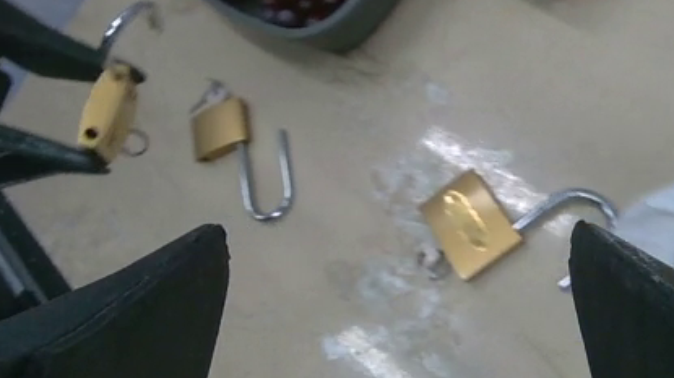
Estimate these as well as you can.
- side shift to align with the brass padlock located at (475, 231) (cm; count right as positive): 5.1
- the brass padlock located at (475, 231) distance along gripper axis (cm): 16.4
